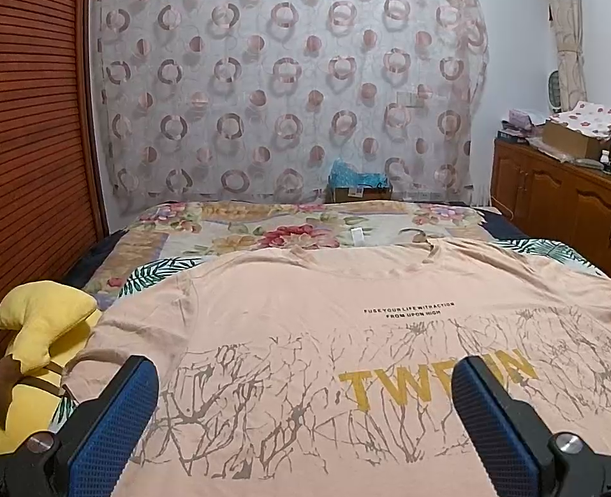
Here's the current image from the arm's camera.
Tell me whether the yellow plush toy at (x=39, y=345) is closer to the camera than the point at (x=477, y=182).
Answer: Yes.
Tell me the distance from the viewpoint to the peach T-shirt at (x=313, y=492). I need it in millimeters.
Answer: 218 millimeters, roughly.
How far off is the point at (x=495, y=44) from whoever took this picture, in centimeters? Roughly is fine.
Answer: Approximately 195 centimeters.
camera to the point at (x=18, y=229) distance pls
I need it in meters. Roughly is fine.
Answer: Estimated at 0.79 meters.
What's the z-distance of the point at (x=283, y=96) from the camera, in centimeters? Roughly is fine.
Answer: Approximately 205 centimeters.
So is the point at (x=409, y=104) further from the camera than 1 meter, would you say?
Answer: Yes.
